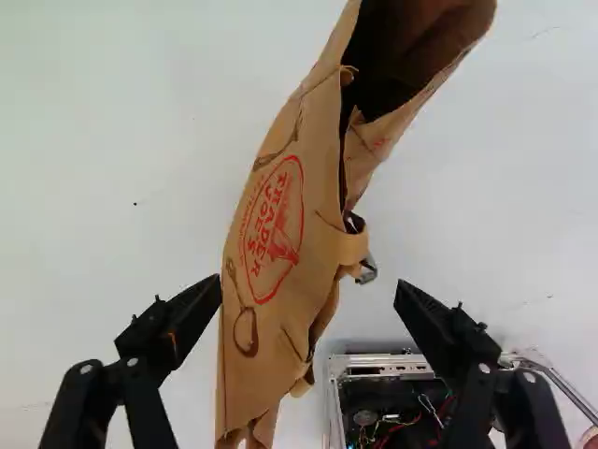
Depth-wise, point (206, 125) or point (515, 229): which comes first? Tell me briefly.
Point (206, 125) is in front.

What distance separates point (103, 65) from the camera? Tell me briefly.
About 363 millimeters.

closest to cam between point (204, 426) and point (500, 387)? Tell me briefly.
Point (500, 387) is nearer.

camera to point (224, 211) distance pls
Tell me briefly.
About 465 millimeters.

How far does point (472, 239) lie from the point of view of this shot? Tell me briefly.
Around 502 millimeters.

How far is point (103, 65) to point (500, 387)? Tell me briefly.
Looks like 619 millimeters.

